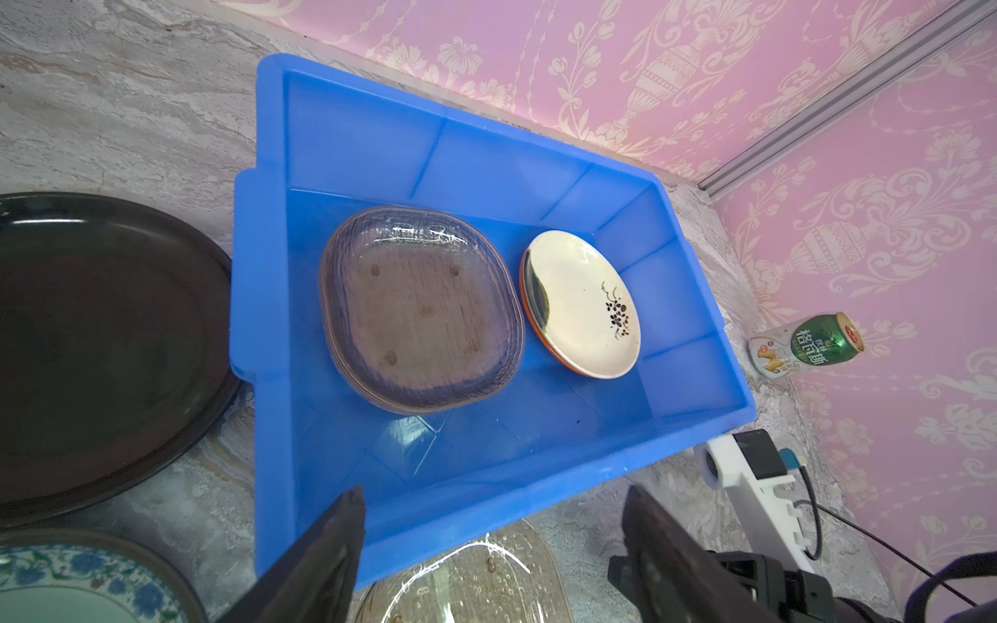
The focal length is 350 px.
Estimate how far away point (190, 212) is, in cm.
22.9
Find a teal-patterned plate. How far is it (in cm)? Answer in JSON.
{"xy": [81, 576], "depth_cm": 15.1}
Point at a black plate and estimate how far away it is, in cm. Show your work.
Position in the image: (119, 381)
Endpoints: (119, 200), (119, 491)
Apparent size = 491 - 200 = 291 px
Real size: about 14.4 cm
Depth = focal length * real size / apparent size = 350 * 14.4 / 291 = 17.3 cm
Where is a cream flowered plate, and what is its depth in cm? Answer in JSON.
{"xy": [576, 297], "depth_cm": 36.4}
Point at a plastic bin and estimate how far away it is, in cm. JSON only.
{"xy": [358, 146], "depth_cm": 24.2}
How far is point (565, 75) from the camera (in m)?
0.451
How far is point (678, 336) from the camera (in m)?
0.351
